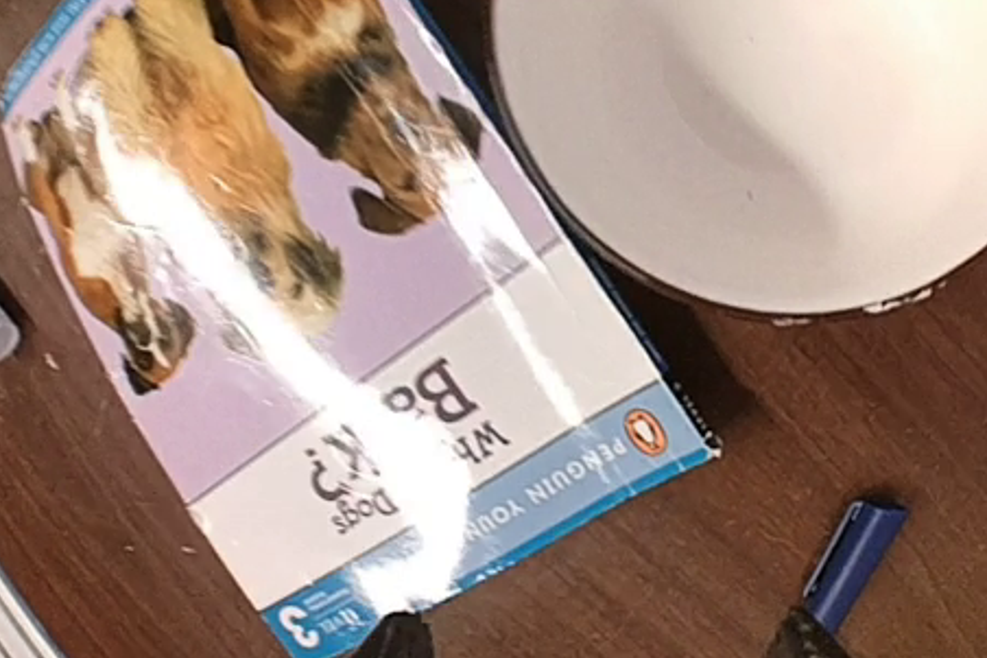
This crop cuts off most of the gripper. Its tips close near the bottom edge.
How big is the gap between the gripper tips and the book at (381, 374)? Give it in cm.
Answer:
Approximately 11.3 cm
